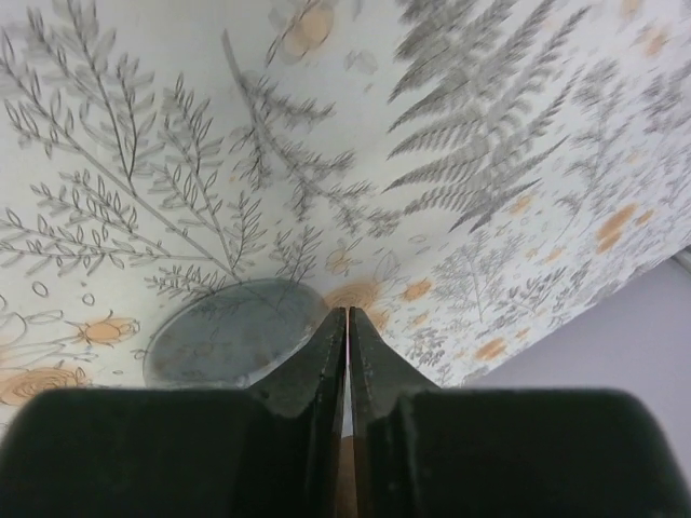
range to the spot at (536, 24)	153 millimetres
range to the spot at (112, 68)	100 millimetres
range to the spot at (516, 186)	232 millimetres
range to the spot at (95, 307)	152 millimetres
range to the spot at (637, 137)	260 millimetres
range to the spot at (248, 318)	202 millimetres
